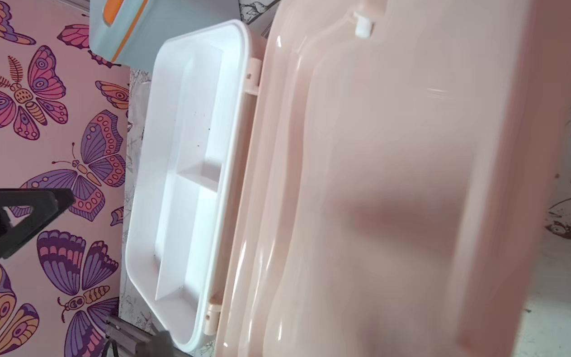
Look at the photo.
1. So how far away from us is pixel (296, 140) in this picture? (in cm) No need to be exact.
approximately 16 cm
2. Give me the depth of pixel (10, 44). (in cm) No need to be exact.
approximately 68 cm
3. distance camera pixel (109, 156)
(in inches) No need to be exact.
approximately 31 in
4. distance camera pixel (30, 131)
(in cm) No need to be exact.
approximately 69 cm
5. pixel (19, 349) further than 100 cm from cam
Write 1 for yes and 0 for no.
0
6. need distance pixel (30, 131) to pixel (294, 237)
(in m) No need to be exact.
approximately 0.79 m
